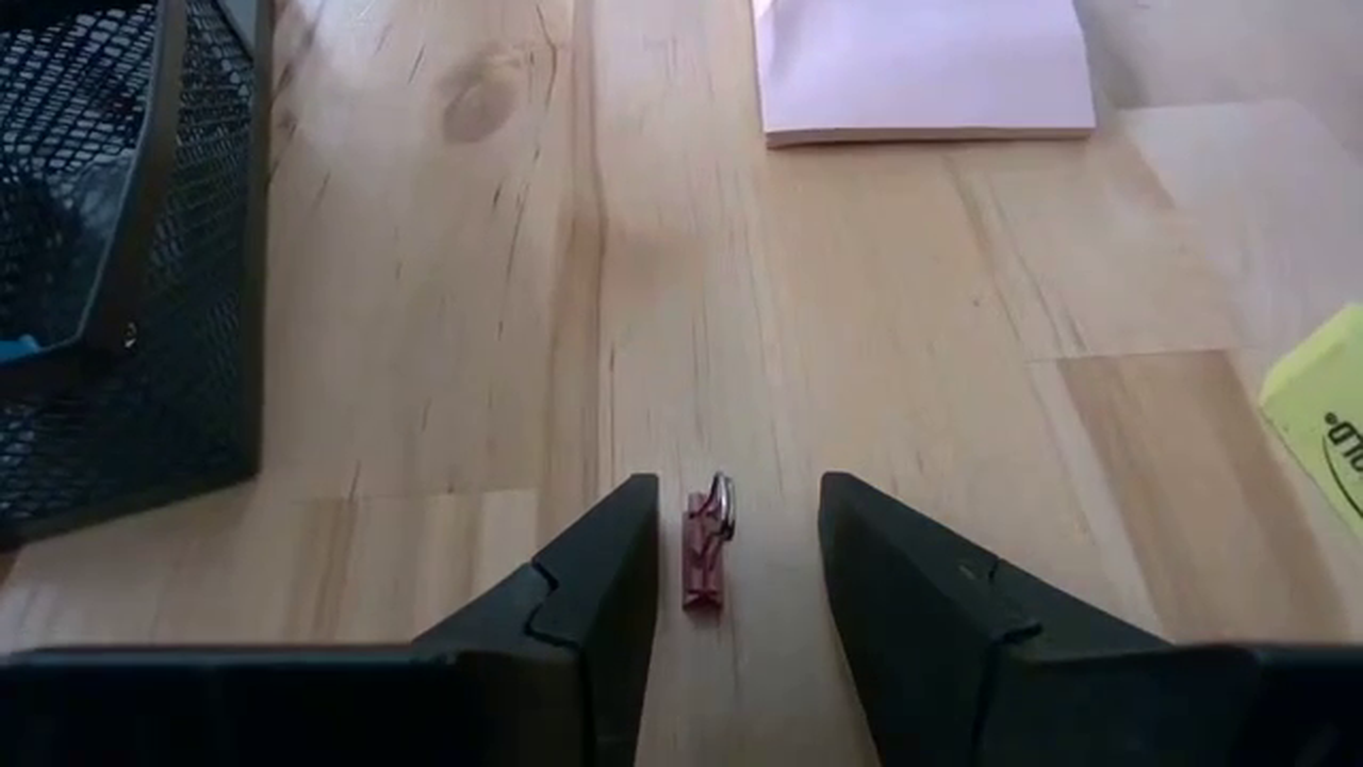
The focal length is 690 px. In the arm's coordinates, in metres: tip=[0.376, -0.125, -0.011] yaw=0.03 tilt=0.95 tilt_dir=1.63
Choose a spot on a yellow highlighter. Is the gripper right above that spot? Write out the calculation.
Yellow highlighter: at (1312, 386)
Spot straight below the gripper: (749, 522)
Gap right in the picture ~ 0.093 m
Gap up in the picture ~ 0.016 m
Picture right, in the arm's axes = (cos(yaw), sin(yaw)) = (cos(0.03), sin(0.03)) = (1.000, 0.030)
Picture up, in the arm's axes = (-sin(yaw), cos(yaw)) = (-0.030, 1.000)
Move = gap right * picture right + gap up * picture up = 0.093 * (1.000, 0.030) + 0.016 * (-0.030, 1.000) = (0.093, 0.019) m
Target = tip + move = (0.376, -0.125) + (0.093, 0.019) = (0.469, -0.106) m
Distance to move = sqrt(0.093**2 + 0.019**2) = 0.095 m
Lined up (within 0.02 m)? 0.095 >= 0.02, so no
